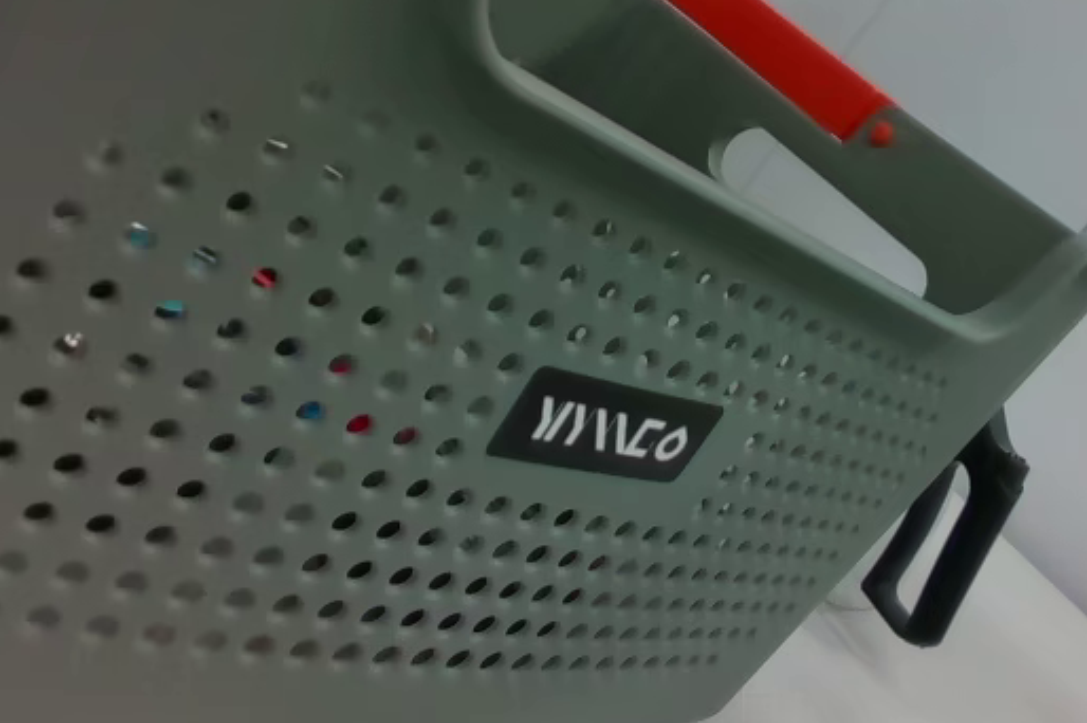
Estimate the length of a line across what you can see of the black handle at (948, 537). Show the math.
True span ≈ 9.3 cm
Edge pixels: (892, 626), (1009, 442)
Span in pixels = √((1009 - 892)² + (626 - 442)²) = 218 px
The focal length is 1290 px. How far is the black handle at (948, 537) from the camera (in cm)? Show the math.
Depth = focal length · true span / span in pixels = 1290 · 9.3 / 218 = 55.0 cm
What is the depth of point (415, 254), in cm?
20.6
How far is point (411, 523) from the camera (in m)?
0.24
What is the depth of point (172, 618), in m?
0.23
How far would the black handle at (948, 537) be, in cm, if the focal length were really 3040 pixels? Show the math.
Depth = focal length · true span / span in pixels = 3040 · 9.3 / 218 = 129.7 cm
